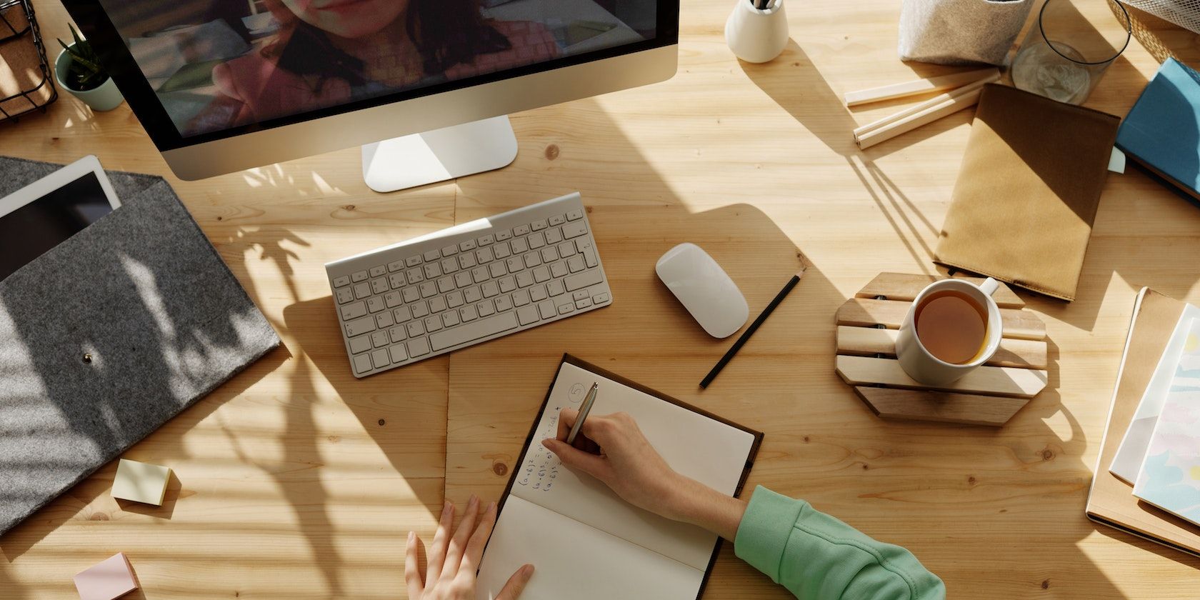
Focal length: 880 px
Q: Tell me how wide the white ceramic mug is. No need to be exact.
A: Roughly 0.09 m
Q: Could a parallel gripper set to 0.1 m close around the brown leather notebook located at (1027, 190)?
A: Nope
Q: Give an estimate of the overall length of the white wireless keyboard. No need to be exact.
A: Roughly 0.27 m
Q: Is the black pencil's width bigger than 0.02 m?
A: Nope
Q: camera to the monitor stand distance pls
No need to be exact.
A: Roughly 0.97 m
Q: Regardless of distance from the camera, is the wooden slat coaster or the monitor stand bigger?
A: The wooden slat coaster
